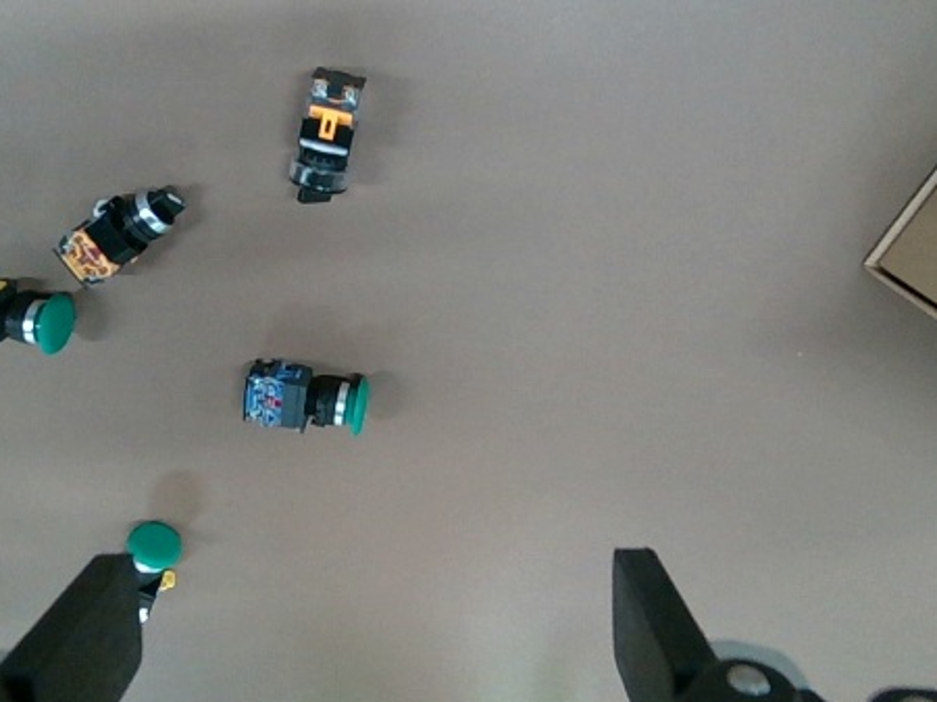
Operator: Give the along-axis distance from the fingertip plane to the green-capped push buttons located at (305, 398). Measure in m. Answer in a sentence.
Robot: The approach-axis offset between the TCP and the green-capped push buttons located at (305, 398) is 0.349 m.
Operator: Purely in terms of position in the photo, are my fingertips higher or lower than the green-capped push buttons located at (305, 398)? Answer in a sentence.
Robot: The fingertips are lower in the photo.
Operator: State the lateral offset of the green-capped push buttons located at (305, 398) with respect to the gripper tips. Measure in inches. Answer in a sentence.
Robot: The lateral move that lines the hand up with the green-capped push buttons located at (305, 398) is 2.6 in left.
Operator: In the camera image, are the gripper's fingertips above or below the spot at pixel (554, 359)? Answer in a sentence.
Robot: The gripper's fingertips appear below the spot at pixel (554, 359) in the camera image.
